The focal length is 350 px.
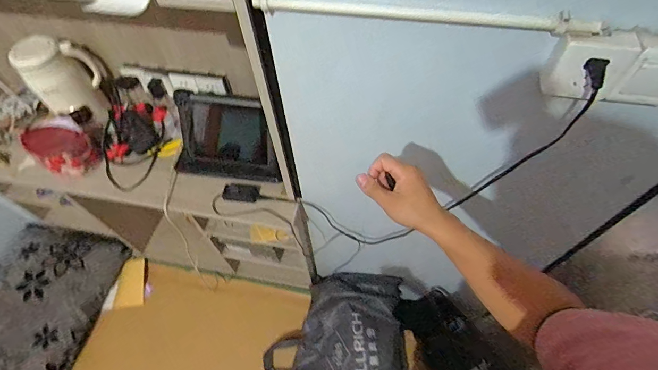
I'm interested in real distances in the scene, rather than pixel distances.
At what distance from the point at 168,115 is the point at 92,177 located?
29.7 cm

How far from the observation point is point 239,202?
3.427ft

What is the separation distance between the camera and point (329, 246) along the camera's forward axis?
4.887 feet

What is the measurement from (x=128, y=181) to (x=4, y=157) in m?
0.43

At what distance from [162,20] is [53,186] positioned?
70.0cm

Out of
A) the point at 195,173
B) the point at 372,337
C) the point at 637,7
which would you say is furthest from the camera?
the point at 372,337

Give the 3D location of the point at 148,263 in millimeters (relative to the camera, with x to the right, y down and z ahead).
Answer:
(-860, 376, 1690)

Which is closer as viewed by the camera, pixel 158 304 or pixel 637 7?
pixel 637 7

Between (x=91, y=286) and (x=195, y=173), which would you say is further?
(x=91, y=286)

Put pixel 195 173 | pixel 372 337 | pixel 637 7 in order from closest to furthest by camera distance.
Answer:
pixel 637 7 → pixel 195 173 → pixel 372 337

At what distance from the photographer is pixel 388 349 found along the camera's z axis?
1396mm

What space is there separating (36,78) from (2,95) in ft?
1.08

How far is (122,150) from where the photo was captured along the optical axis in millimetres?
1135

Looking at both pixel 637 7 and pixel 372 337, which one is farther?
pixel 372 337

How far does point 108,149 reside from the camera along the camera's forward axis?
1130 millimetres

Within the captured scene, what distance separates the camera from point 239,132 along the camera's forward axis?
1.00 metres

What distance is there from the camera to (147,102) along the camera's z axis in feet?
4.13

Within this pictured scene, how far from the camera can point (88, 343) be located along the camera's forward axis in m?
1.53

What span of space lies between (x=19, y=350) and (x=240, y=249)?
3.068 feet

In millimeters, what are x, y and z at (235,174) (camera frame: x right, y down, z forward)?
(-278, -31, 1048)

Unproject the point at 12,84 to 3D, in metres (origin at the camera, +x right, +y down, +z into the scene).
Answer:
(-1.106, -0.350, 1.239)

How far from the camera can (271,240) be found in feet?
4.11

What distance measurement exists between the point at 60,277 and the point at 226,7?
156.6cm
